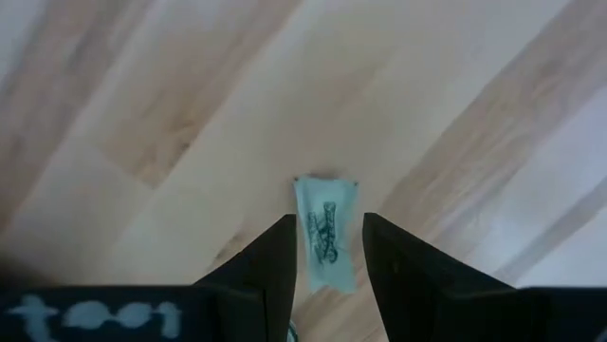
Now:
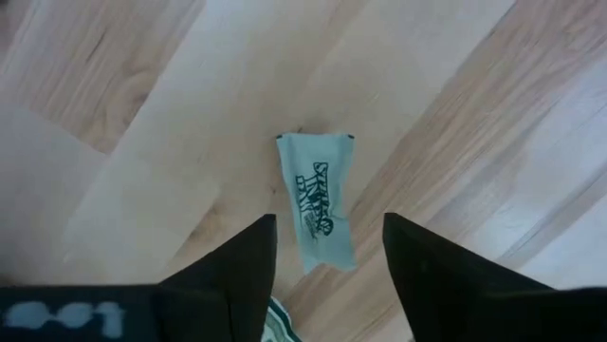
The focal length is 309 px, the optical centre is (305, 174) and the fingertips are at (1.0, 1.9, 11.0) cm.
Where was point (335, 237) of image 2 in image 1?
[338, 264]
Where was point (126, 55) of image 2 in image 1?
[176, 113]
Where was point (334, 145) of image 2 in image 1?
[340, 189]
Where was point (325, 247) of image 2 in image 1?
[330, 272]
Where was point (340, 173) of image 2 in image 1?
[345, 212]
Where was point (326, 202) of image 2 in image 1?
[333, 235]
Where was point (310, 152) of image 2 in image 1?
[321, 194]
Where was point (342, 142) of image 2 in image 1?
[347, 187]
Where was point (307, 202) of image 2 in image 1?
[317, 234]
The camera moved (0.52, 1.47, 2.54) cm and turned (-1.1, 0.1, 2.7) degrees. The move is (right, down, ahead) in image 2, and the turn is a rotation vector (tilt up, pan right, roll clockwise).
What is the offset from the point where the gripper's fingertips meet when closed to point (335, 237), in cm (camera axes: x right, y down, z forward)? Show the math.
Match in image 1: (338, 264)
Lens distortion: small
Without the rotation = (338, 264) rotated by (1.1, -0.1, -2.7) degrees = (341, 256)
Disparity in y = 256 - 237 = 19 px
Pixels from centre = 256 - 174 = 82 px
Depth = (focal length · move down - pixels from centre · move ahead) / disparity = (309 · 1.47 - 82 · 2.54) / 19 = (454.23 - 208.28) / 19 = 245.95 / 19 = 12.9 cm
Right of the camera = (x - centre x) · depth / focal length = (335 - 305) · 12.9 / 309 = 1.3 cm
Down from the camera = (y - centre y) · depth / focal length = (237 - 174) · 12.9 / 309 = 2.6 cm
From the fingertips = (right, down, depth) - fingertips = (1.3, 2.6, 12.9) - (1.0, 1.9, 11.0) = (0.3, 0.7, 1.9) cm
If I closed now, would that point be between the fingertips? no
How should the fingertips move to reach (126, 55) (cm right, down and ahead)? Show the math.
Match in image 1: (176, 113)
Lens distortion: small
Without the rotation = (176, 113) rotated by (1.1, -0.1, -2.7) degrees = (172, 113)
Disparity in y = 113 - 55 = 58 px
Pixels from centre = 113 - 174 = -61 px
Depth = (focal length · move down - pixels from centre · move ahead) / disparity = (309 · 1.47 - (-61) · 2.54) / 58 = (454.23 - (-154.94)) / 58 = 609.17 / 58 = 10.5 cm
Right of the camera = (x - centre x) · depth / focal length = (126 - 305) · 10.5 / 309 = -6.1 cm
Down from the camera = (y - centre y) · depth / focal length = (55 - 174) · 10.5 / 309 = -4.0 cm
From the fingertips = (right, down, depth) - fingertips = (-6.1, -4.0, 10.5) - (1.0, 1.9, 11.0) = (-7.1, -5.9, -0.5) cm
If I closed now, would that point be between the fingertips? no
